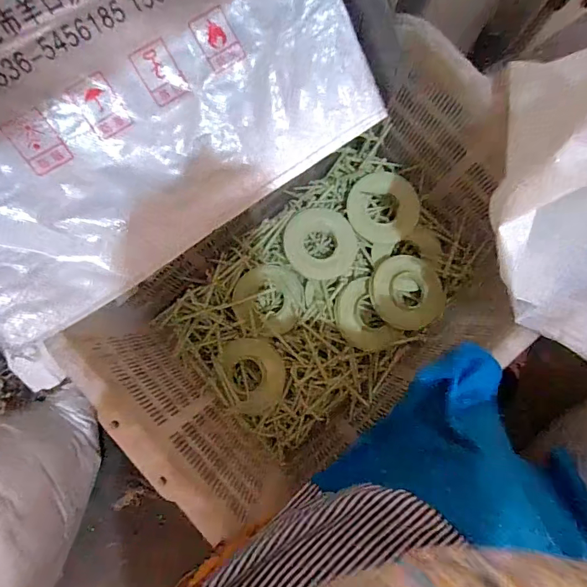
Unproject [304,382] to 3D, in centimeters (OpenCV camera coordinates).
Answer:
(1.9, 15.8, 73.4)

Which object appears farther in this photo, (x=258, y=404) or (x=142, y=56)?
(x=258, y=404)

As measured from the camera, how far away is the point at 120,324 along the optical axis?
0.643 m

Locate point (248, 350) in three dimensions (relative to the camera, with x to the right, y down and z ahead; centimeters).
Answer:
(-8.0, 10.3, 74.5)

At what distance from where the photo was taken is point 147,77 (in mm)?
493

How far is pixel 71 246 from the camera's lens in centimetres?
49.9

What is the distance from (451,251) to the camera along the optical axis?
75.6 centimetres

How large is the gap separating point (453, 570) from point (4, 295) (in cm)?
50.9

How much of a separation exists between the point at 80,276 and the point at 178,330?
0.851 feet

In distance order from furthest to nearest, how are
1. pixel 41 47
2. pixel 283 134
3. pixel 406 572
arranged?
pixel 283 134 → pixel 41 47 → pixel 406 572

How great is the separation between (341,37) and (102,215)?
1.253ft

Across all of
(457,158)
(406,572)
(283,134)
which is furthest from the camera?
(457,158)

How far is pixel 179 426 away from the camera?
58.7 centimetres

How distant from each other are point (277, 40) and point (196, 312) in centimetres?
45.7

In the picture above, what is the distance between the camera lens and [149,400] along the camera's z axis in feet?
1.881

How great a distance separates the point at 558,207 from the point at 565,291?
10.8 centimetres

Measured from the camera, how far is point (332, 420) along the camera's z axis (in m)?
0.732

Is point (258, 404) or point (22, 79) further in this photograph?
point (258, 404)

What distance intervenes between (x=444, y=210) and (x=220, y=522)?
0.607 metres

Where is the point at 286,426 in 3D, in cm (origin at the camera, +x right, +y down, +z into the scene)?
(-1.2, 23.4, 73.1)

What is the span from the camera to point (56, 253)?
1.630 feet

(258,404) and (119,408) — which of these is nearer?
(119,408)

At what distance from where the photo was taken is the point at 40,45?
0.448 m
